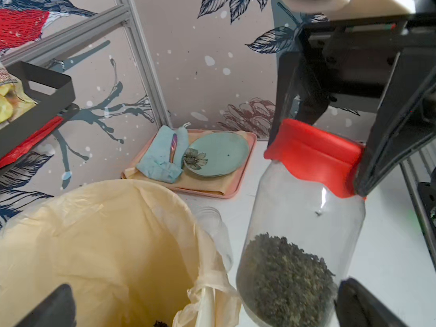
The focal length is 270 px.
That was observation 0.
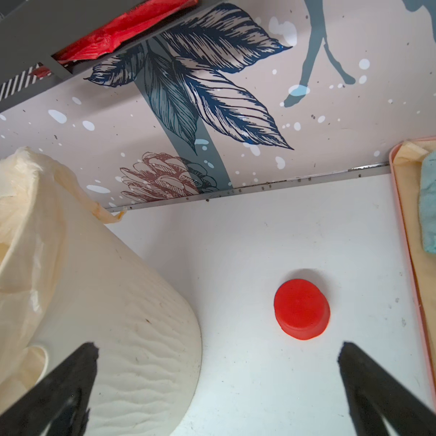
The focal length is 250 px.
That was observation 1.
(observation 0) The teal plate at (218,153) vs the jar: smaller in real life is the jar.
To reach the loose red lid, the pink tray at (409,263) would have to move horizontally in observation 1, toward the left.
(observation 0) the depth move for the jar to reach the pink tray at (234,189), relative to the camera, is farther
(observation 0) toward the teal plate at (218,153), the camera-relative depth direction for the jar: farther
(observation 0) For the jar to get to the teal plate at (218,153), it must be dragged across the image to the left.
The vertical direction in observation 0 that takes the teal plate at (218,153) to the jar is down.
